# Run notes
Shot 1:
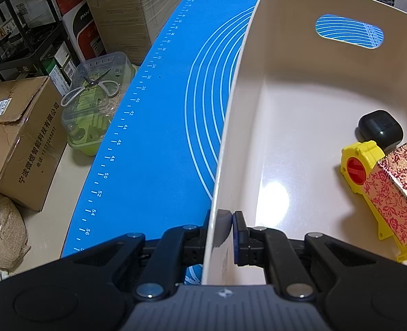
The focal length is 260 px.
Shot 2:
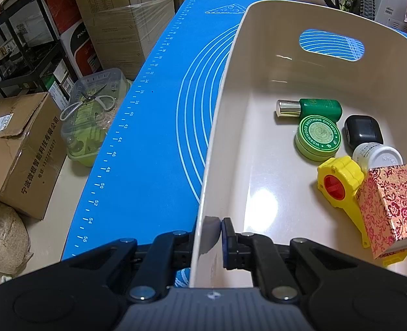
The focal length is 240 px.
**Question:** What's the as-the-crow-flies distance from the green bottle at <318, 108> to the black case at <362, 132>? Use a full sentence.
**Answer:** distance from the green bottle at <318, 108> to the black case at <362, 132> is roughly 0.058 m

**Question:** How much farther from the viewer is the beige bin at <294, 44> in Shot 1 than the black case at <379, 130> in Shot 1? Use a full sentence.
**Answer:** Relative to the black case at <379, 130> in Shot 1, the beige bin at <294, 44> in Shot 1 is further back by 0.034 m.

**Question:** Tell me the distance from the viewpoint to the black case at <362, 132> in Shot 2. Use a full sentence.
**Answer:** The image puts the black case at <362, 132> in Shot 2 at a depth of 0.221 m.

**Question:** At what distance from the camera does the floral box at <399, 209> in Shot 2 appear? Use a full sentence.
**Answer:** As far as I can tell, the floral box at <399, 209> in Shot 2 is 0.124 m from the camera.

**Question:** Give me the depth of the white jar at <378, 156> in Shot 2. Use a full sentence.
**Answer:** Seen from the camera, the white jar at <378, 156> in Shot 2 lies at a depth of 0.164 m.

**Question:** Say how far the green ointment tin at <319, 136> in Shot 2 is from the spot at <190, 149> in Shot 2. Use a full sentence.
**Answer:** The straight-line distance between the green ointment tin at <319, 136> in Shot 2 and the spot at <190, 149> in Shot 2 is 0.134 m.

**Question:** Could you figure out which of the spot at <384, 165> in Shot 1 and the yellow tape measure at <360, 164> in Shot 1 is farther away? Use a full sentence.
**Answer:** Between the spot at <384, 165> in Shot 1 and the yellow tape measure at <360, 164> in Shot 1, the object deeper in the scene is the yellow tape measure at <360, 164> in Shot 1.

